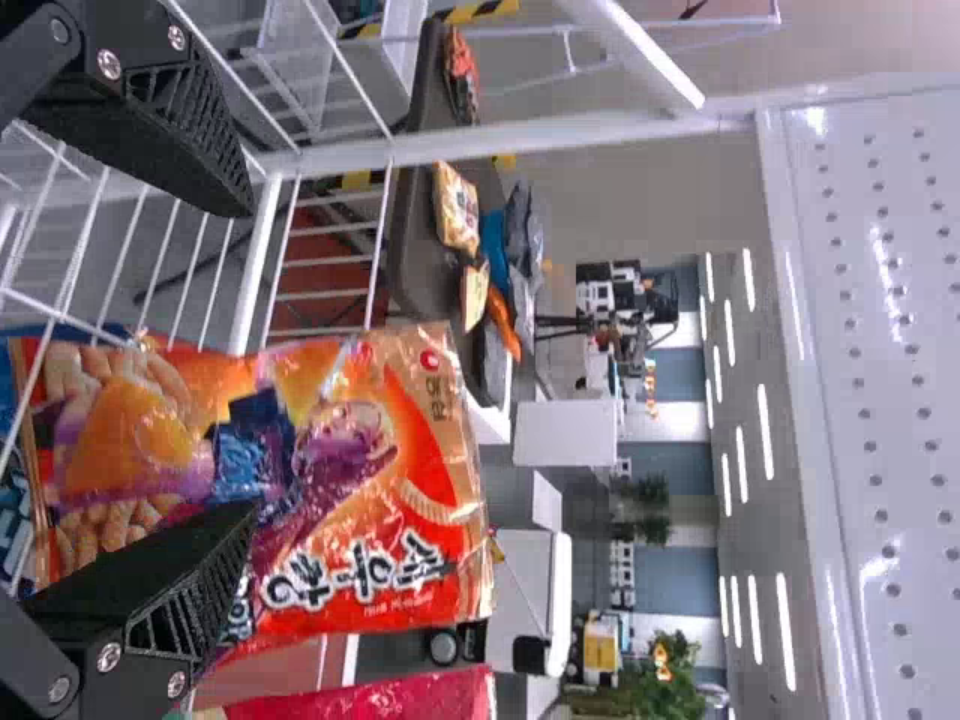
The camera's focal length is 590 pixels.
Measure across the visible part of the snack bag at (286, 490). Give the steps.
True size: about 20.3 cm
Edges: (33, 501), (478, 482)
Apparent size = sqrt((478 - 33)^2 + (501 - 482)^2) = 445 px
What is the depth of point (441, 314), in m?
1.261
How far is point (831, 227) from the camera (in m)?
0.320
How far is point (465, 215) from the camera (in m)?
1.353
